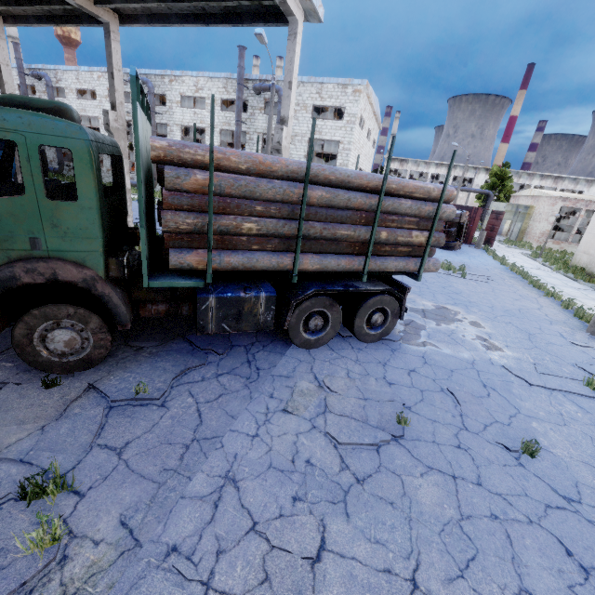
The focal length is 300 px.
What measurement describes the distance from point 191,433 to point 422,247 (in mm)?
5625

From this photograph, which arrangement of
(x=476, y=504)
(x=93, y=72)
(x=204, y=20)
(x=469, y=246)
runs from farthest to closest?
(x=93, y=72) > (x=469, y=246) > (x=204, y=20) > (x=476, y=504)

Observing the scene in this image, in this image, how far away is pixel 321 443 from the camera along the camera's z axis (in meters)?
4.18

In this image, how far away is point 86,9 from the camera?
9.70 m

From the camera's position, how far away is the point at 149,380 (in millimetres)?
4805

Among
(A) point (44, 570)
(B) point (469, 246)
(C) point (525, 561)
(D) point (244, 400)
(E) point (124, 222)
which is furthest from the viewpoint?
(B) point (469, 246)

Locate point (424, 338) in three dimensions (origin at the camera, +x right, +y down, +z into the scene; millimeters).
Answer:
(3283, 1070, 7695)

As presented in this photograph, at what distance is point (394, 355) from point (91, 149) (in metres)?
6.48

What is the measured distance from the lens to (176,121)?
29859 mm

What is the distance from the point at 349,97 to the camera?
24.5m

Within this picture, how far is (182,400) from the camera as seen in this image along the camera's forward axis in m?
4.61

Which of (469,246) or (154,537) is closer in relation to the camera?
(154,537)

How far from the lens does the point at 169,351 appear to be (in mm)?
5727

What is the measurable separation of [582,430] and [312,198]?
613cm

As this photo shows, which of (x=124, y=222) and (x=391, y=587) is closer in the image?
(x=391, y=587)

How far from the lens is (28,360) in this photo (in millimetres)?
4523

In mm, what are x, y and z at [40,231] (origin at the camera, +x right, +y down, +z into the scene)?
(-3375, -861, 3906)

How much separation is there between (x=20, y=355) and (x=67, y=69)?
1659 inches

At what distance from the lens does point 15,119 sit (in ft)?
11.4

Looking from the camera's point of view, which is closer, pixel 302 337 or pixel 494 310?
pixel 302 337

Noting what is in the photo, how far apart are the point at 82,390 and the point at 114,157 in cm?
467

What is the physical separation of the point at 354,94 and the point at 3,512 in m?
29.4

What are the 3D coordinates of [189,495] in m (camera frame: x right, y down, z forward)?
(-1.20, 2.20, 3.29)
